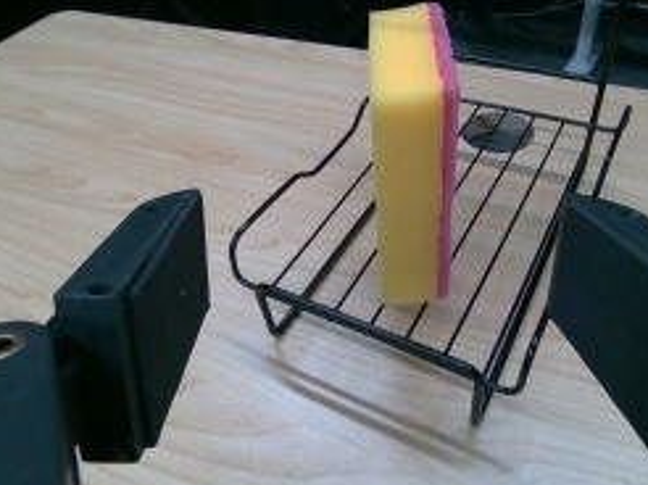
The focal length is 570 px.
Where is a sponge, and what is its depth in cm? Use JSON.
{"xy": [414, 80], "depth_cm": 19.1}
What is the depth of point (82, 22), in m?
0.654
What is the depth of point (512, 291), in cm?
30.2
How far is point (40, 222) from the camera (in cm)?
39.3
